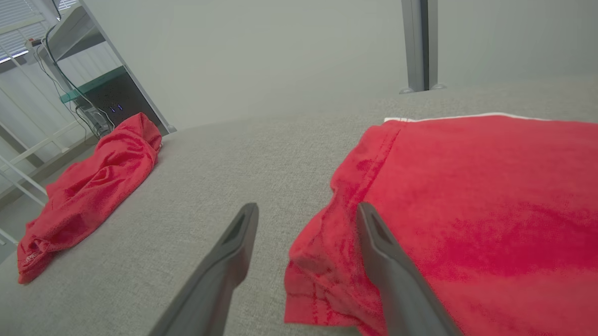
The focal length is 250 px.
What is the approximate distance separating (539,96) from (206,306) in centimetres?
29.9

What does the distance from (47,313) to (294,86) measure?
0.671m

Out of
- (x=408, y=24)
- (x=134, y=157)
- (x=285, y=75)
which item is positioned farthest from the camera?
(x=285, y=75)

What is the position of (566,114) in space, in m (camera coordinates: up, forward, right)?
(0.041, 0.180, 0.202)

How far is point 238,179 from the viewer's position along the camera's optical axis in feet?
0.841

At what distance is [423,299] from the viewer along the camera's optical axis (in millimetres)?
61

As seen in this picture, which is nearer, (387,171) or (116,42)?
(387,171)

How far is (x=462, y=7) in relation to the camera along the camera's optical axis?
474 millimetres

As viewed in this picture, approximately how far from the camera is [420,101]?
0.276 metres

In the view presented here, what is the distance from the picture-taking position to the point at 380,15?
539mm

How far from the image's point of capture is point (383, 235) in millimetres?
85

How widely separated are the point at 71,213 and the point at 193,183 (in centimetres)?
13.5

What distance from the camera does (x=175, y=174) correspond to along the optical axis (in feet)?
1.070

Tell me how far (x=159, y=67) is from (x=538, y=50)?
3.424ft

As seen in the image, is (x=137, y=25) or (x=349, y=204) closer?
(x=349, y=204)

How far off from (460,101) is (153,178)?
38.3 cm

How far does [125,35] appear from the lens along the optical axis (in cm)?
85.7

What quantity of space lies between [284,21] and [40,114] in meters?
2.631

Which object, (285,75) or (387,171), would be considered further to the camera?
(285,75)

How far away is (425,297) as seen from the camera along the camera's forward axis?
0.061m

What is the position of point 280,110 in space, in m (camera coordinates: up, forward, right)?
(0.181, 0.798, -0.057)

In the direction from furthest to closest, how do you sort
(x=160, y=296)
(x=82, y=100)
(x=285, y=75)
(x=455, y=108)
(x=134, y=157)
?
1. (x=82, y=100)
2. (x=285, y=75)
3. (x=134, y=157)
4. (x=455, y=108)
5. (x=160, y=296)

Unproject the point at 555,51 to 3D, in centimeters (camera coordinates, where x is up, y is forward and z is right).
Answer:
(21.8, 45.0, 47.9)
